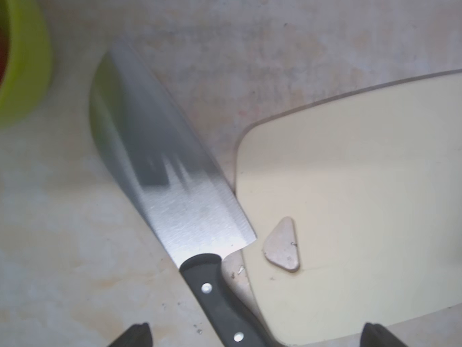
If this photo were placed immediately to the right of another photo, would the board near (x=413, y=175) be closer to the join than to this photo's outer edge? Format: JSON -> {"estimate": "no"}
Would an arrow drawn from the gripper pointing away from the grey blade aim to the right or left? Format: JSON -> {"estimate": "right"}
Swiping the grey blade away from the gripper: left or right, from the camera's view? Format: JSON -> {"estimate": "left"}
